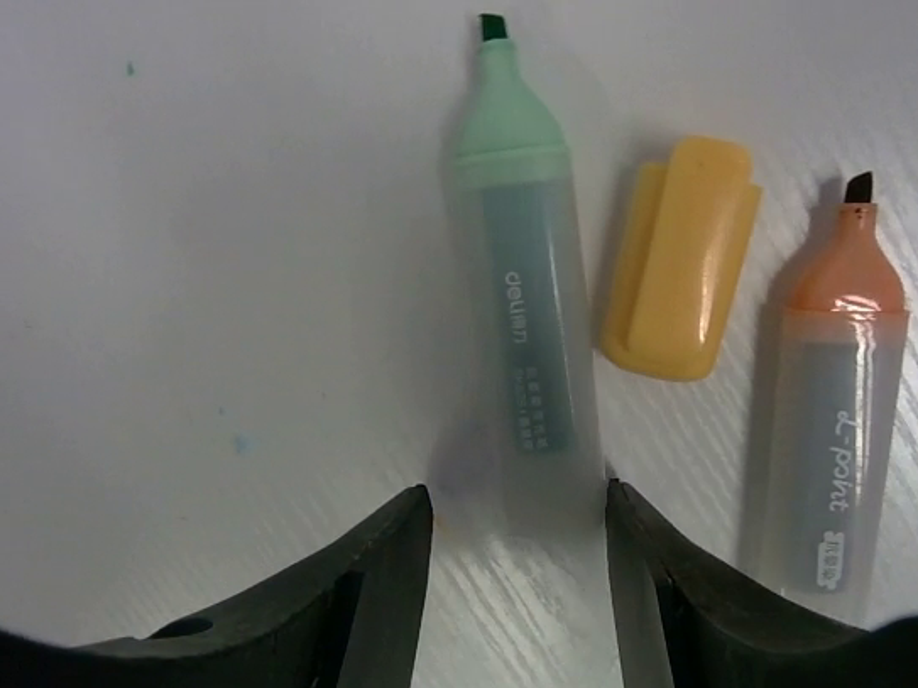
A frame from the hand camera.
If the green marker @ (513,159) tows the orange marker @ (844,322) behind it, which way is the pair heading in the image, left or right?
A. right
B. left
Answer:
B.
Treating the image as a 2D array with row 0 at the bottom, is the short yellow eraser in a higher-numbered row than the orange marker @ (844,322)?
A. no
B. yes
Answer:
B.
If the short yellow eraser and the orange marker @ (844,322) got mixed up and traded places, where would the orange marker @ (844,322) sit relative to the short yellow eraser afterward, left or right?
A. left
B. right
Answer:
A.
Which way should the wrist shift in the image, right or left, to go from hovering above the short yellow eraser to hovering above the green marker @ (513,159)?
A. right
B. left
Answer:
B.
